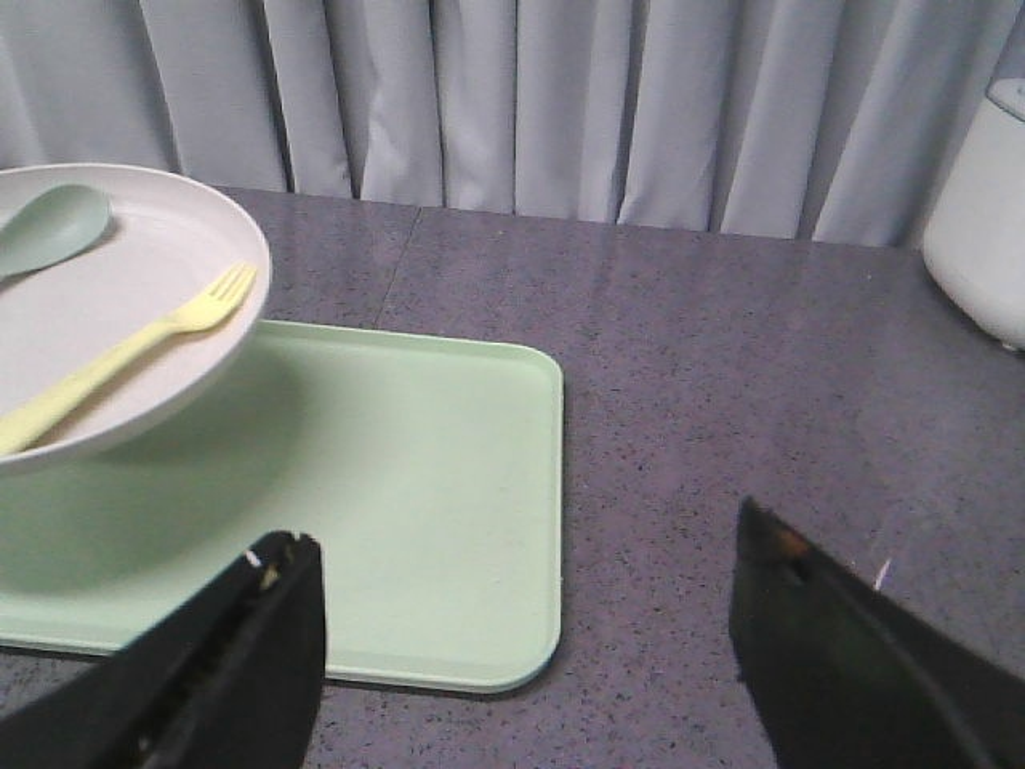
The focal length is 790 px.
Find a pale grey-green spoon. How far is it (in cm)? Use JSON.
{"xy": [58, 223], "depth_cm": 45.0}
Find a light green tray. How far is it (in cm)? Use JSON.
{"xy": [407, 449], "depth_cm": 46.1}
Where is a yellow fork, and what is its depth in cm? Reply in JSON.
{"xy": [218, 300], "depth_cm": 41.2}
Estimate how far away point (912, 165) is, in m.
0.706
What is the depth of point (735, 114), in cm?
69.4
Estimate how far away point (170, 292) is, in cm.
43.0
